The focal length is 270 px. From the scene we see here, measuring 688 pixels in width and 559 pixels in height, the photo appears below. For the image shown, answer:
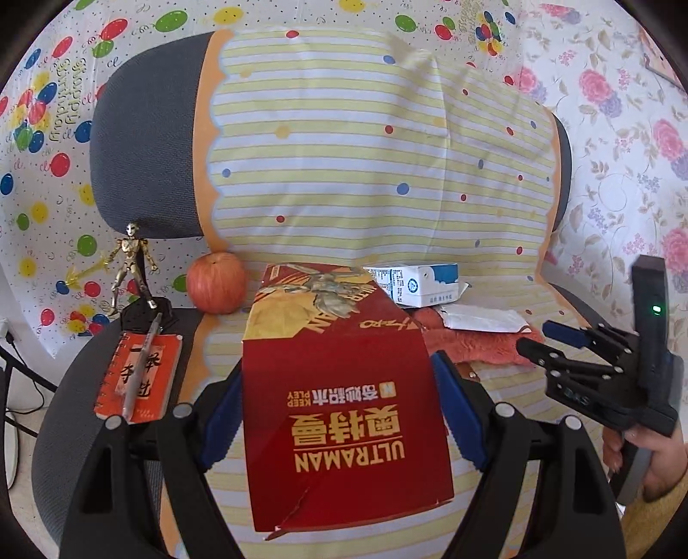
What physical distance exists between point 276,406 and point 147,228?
0.291m

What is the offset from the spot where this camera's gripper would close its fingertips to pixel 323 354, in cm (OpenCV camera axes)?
(-0.8, -0.8, -2.1)

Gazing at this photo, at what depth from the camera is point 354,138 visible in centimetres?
24.5

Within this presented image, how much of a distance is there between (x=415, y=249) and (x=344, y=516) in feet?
1.058

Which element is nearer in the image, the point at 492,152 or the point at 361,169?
the point at 361,169

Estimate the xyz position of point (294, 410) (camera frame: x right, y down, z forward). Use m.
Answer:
(-0.019, 0.046, 0.093)

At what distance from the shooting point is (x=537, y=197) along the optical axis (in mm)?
352

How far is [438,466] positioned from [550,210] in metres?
0.502

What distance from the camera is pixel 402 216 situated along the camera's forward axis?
0.307m

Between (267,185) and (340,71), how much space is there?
0.506ft

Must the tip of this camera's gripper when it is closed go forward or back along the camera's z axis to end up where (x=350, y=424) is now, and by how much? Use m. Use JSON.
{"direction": "back", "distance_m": 0.039}

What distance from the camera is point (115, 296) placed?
21.8cm

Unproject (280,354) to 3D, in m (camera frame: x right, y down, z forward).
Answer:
(-0.027, 0.027, 0.108)

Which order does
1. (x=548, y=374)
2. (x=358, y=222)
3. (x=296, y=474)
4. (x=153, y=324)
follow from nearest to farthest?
(x=296, y=474), (x=548, y=374), (x=153, y=324), (x=358, y=222)

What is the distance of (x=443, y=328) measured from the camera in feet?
0.809

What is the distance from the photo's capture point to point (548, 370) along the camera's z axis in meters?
0.153

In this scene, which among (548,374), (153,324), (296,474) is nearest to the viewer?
(296,474)

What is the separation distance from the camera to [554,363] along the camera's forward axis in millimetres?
154

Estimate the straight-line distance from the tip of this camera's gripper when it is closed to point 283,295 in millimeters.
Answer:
53

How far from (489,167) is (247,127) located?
0.321 meters

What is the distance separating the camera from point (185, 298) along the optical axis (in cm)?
46.9

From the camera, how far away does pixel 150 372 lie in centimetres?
19.1

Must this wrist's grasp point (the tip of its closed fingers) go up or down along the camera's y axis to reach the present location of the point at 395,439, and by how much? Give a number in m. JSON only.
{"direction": "down", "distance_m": 0.022}

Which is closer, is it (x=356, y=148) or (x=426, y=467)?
(x=426, y=467)

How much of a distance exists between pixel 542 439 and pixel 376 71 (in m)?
0.334

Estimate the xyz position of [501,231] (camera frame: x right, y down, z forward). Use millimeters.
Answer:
(259, -97, 372)

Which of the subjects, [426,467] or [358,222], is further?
[358,222]
